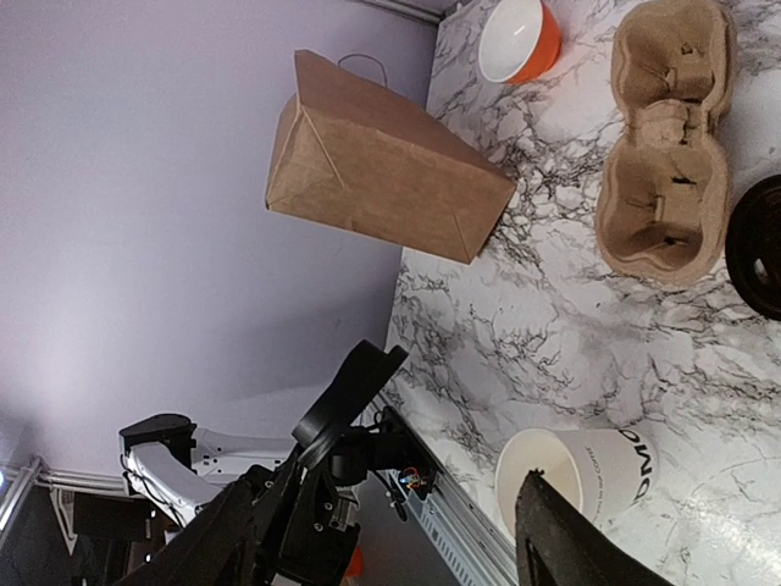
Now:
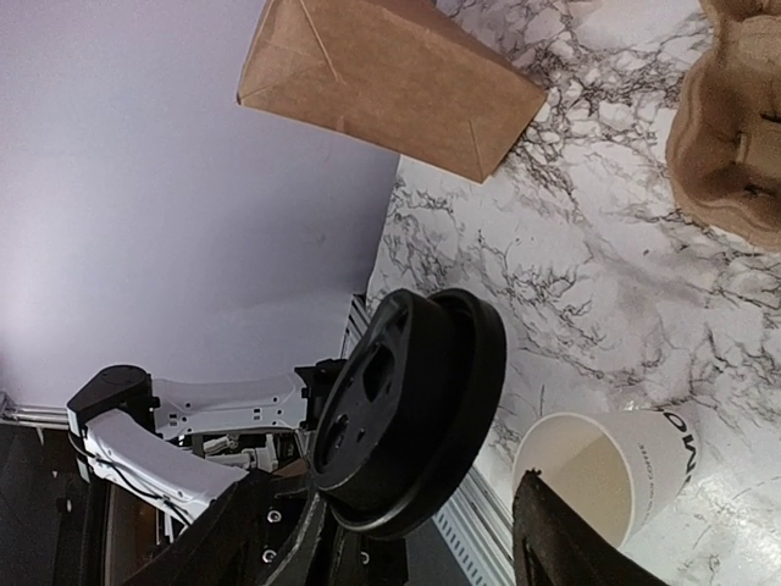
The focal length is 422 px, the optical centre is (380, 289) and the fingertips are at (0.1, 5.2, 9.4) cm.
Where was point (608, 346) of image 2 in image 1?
[576, 386]
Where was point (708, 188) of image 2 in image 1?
[630, 246]
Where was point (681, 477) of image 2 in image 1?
[636, 480]
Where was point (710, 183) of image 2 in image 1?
[633, 242]
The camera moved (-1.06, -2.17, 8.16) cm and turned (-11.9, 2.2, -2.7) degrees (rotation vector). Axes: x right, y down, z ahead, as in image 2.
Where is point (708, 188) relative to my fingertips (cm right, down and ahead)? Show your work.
Same point in image 1: (630, 246)
Lens distortion: too large to triangulate
Depth by eye ≈ 18.6 cm
Right of the camera ≈ 18.8 cm
Down from the camera ≈ -5.8 cm
Offset = (right, down, depth) − fingertips = (18.8, -5.8, 18.6) − (0.1, 5.2, 9.4) = (18.7, -11.0, 9.2) cm
Is that point where the fingertips would close? no
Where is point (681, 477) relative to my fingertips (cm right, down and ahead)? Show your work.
Same point in image 1: (636, 480)
Lens distortion: too large to triangulate
Depth by eye ≈ 18.4 cm
Right of the camera ≈ 17.5 cm
Down from the camera ≈ 10.9 cm
Offset = (right, down, depth) − fingertips = (17.5, 10.9, 18.4) − (0.1, 5.2, 9.4) = (17.4, 5.7, 9.0) cm
Is that point where the fingertips would close? no
